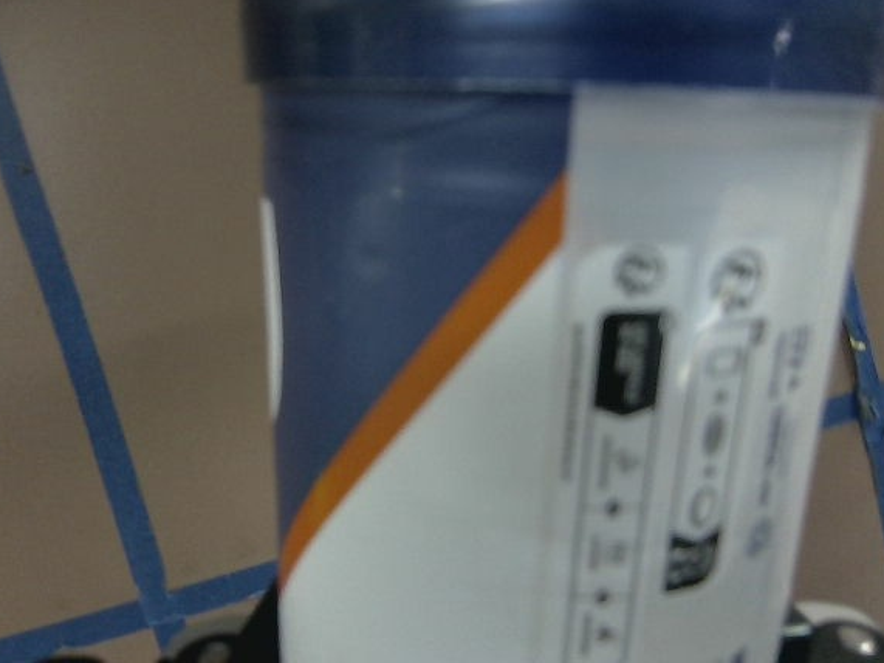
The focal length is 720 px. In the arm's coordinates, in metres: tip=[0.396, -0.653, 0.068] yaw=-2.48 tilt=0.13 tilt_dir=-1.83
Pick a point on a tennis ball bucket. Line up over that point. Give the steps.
Tennis ball bucket: at (564, 194)
Spot straight below the gripper: (465, 472)
Offset right in the picture ≈ -0.011 m (measured parallel to the ground, though from here the point appears right of the landing spot)
Offset up in the picture ≈ 0.069 m
Picture right, in the arm's axes = (cos(yaw), sin(yaw)) = (cos(-2.48), sin(-2.48)) = (-0.789, -0.614)
Picture up, in the arm's axes = (-sin(yaw), cos(yaw)) = (0.614, -0.789)
Move = offset right * picture right + offset up * picture up = -0.011 * (-0.789, -0.614) + 0.069 * (0.614, -0.789) = (0.051, -0.048) m
Goal = tip + move = (0.396, -0.653) + (0.051, -0.048) = (0.447, -0.701) m
Distance to move = sqrt(0.051^2 + (-0.048)^2) = 0.070 m
Lined up before moving (within 0.02 m)? 0.070 >= 0.02, so no
